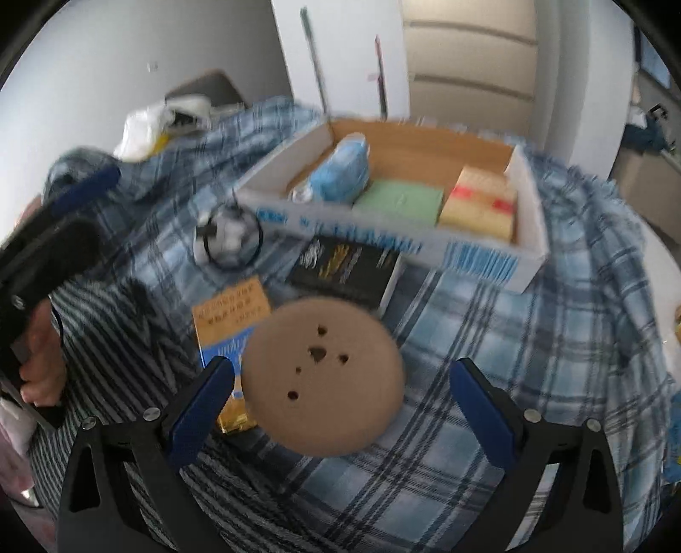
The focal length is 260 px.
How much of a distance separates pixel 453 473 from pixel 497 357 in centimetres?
7.3

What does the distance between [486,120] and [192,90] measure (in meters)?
1.239

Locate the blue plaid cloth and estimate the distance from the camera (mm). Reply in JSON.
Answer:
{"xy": [532, 362], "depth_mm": 125}

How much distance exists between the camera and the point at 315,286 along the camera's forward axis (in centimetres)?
15.8

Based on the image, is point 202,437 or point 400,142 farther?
point 400,142

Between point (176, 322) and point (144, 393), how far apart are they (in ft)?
0.229

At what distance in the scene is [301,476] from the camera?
109 mm

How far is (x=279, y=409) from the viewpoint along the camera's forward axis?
0.344 ft

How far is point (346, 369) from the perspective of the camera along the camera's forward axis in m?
0.118

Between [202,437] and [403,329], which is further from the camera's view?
[403,329]

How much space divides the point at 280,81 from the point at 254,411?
3.746 m

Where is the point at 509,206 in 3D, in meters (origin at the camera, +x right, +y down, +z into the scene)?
(0.140, -0.064, 0.176)

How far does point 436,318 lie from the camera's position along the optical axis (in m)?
0.155

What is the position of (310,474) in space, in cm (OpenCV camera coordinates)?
(-1.5, 9.9, 10.9)

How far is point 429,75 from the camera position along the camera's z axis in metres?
0.742

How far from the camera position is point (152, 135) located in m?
0.323

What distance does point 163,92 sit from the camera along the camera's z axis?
1.543 m

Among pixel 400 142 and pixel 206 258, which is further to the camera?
pixel 400 142

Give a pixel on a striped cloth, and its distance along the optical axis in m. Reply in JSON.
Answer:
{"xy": [141, 340], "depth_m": 0.140}
